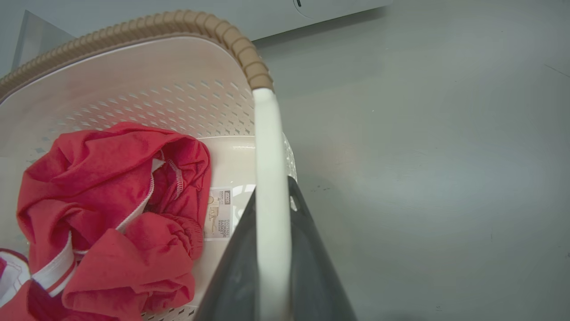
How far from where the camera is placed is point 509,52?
25.6cm

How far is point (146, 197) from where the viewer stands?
0.666 ft

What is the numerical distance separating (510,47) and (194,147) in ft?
1.338

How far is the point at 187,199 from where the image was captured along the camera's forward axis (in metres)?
0.239

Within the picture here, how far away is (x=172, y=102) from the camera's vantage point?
0.704 ft

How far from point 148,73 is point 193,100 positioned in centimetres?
4.2

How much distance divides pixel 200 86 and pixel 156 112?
6.6 centimetres

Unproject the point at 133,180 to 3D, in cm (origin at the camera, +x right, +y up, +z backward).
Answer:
(-14.0, -0.3, -20.0)

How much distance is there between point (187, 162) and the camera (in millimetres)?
241

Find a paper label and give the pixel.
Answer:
(218, 214)

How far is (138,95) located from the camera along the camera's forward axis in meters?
0.205

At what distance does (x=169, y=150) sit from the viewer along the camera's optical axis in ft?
0.773

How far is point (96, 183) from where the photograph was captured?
18.7cm

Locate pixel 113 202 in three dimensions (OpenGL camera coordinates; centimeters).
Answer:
(-15.3, -2.2, -19.2)

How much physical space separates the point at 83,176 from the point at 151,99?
0.296 feet
